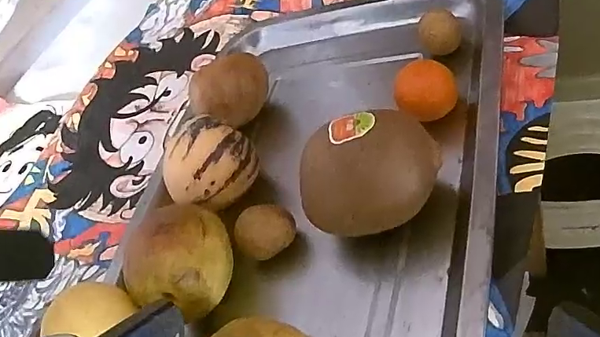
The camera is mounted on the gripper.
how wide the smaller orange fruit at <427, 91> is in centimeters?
3.2 cm.

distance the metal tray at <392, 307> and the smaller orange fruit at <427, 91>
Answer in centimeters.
11.0 cm.

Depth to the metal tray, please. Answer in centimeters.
25.0 cm.

